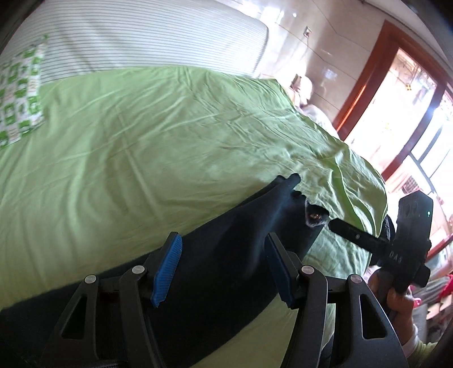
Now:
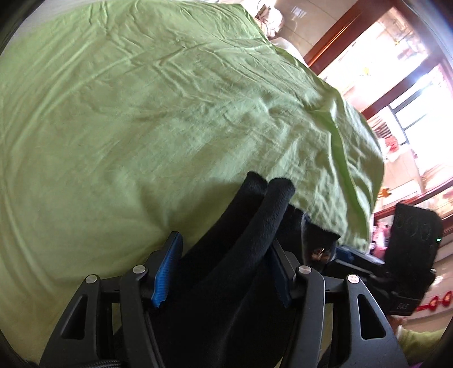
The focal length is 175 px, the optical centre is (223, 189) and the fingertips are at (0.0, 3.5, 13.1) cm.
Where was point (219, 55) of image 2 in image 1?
[262, 122]
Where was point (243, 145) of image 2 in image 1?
[273, 168]
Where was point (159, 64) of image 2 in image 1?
[230, 123]
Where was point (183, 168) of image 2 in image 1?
[244, 170]
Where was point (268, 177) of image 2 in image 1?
[287, 177]
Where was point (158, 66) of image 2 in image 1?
[229, 124]
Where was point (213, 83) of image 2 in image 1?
[258, 137]
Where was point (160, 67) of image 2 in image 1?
[230, 124]
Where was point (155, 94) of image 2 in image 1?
[230, 138]
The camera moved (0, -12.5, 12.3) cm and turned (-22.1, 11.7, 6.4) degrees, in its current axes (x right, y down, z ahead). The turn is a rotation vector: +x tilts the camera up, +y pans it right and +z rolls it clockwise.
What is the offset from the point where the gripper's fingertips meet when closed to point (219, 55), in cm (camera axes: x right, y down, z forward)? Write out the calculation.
Match in image 1: (262, 122)
Lens distortion: too large to triangulate
Depth ≈ 20.1 cm
Right of the camera ≈ -0.5 cm
Down from the camera ≈ -19.7 cm
Offset = (right, down, depth) − fingertips = (-0.5, -19.7, 20.1) − (0.0, 3.5, 13.1) = (-0.5, -23.2, 7.0) cm
Would the fingertips close on that exact spot? no
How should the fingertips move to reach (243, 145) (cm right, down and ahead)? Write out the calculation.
Match in image 1: (273, 168)
Lens distortion: small
Without the rotation = (273, 168) rotated by (22.1, -11.7, -6.4) degrees = (233, 90)
Shift in y = 90 − 145 = -55 px
Pixels from centre = 90 − 189 = -99 px
Depth = (focal length × move down − pixels from centre × move ahead) / shift = (175 × (-12.5) − (-99) × 12.3) / (-55) = (-2187.5 − (-1217.7)) / (-55) = -969.8 / (-55) = 17.6 cm
Right of the camera ≈ 2.1 cm
Down from the camera ≈ -4.6 cm
Offset = (right, down, depth) − fingertips = (2.1, -4.6, 17.6) − (0.0, 3.5, 13.1) = (2.1, -8.1, 4.5) cm
Would the fingertips close on that exact spot? no
